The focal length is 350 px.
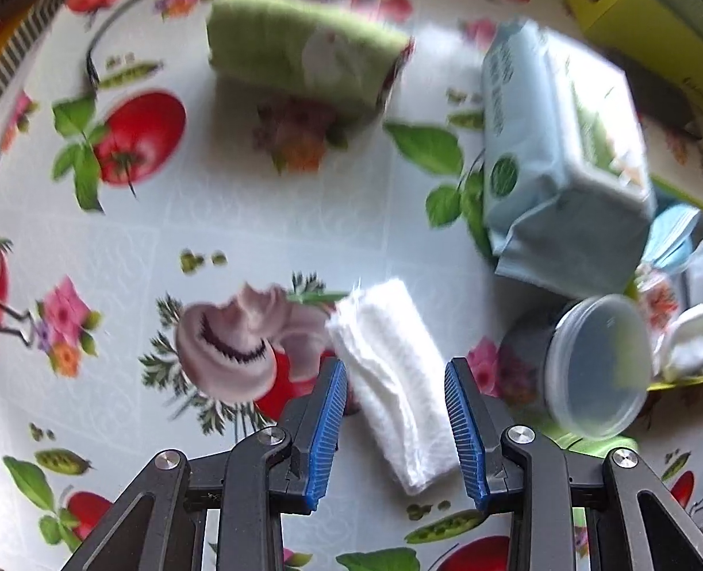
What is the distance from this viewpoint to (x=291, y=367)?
17.0 centimetres

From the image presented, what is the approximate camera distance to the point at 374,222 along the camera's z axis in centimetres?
18.3

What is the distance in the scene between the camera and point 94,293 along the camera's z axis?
0.161 metres

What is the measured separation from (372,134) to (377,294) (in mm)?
96

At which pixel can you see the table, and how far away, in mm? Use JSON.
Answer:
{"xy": [222, 214], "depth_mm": 174}

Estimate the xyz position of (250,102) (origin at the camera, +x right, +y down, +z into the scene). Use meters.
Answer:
(-0.062, -0.106, 0.183)

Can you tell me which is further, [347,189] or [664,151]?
[664,151]

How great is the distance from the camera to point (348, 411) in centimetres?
17.0

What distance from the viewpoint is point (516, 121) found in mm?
157

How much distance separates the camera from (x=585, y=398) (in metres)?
0.129

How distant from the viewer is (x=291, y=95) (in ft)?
0.605

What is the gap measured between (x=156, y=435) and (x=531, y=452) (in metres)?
0.178

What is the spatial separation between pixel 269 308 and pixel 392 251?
69mm

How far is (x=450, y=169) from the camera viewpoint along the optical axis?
0.192 metres

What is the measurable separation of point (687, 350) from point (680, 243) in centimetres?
8.5

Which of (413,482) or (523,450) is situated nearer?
(523,450)

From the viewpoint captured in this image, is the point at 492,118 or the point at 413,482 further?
the point at 492,118

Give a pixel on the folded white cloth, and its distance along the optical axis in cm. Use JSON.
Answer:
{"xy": [395, 382], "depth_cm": 15.0}

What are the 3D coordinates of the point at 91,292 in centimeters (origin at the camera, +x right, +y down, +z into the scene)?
(-14.9, 0.5, 16.1)
